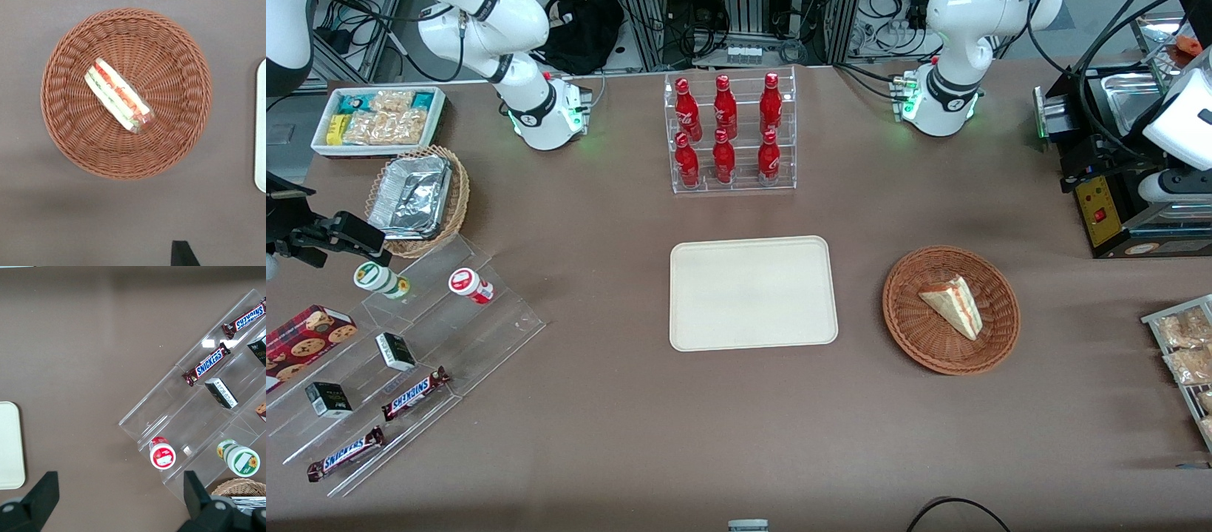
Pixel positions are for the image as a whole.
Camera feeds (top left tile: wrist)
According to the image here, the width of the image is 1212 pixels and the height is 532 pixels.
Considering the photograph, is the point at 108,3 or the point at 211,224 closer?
the point at 108,3

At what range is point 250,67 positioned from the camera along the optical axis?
0.625m

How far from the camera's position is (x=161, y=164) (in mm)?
600

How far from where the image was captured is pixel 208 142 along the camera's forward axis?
648 mm

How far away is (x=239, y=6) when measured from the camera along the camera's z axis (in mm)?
603

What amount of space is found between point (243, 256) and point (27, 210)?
0.460m

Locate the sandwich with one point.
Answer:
(118, 96)

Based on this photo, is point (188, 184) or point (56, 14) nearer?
point (56, 14)

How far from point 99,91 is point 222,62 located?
24.2 centimetres

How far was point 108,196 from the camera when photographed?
2.157ft

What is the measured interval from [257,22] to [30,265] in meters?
0.655

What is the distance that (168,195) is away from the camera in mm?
665

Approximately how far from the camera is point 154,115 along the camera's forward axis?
612mm

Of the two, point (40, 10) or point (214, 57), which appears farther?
point (214, 57)

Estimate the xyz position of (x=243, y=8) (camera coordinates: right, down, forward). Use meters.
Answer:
(0.194, -0.220, 0.604)

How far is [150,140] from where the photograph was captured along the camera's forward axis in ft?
2.044

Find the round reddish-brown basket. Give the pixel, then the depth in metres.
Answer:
[69, 131], 0.600 metres

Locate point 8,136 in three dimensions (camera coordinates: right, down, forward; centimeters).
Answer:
(-24.3, 0.7, 62.1)

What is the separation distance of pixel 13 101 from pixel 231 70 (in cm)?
41.3
